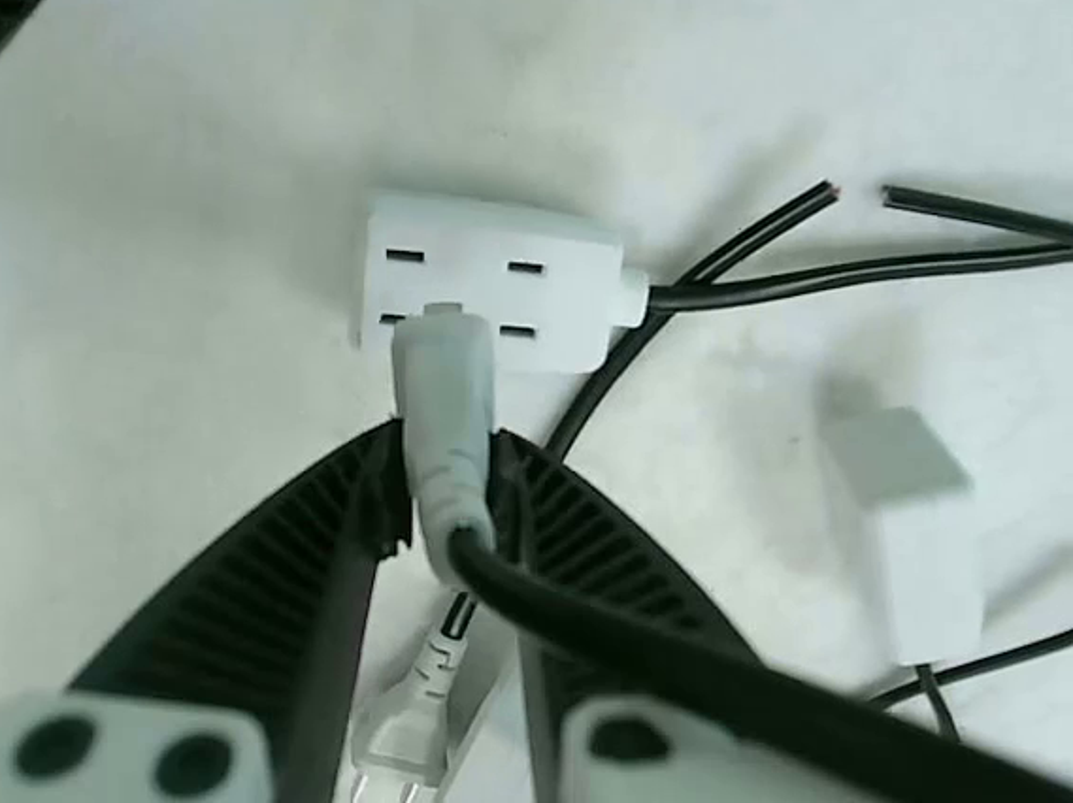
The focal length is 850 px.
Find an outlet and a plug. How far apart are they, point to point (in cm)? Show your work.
Outlet: pixel (496, 247), depth ≈ 16.4 cm
Plug: pixel (442, 398), depth ≈ 12.9 cm
Gap across the image ≈ 2.9 cm
Depth gap = 16.4 - 12.9 = 3.5 cm
Straight-line distance = √(gap across the image² + depth gap²) = √(2.9² + 3.5²) = 4.5 cm
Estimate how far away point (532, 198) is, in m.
0.169
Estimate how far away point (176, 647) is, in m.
0.087
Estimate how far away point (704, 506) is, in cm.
19.4
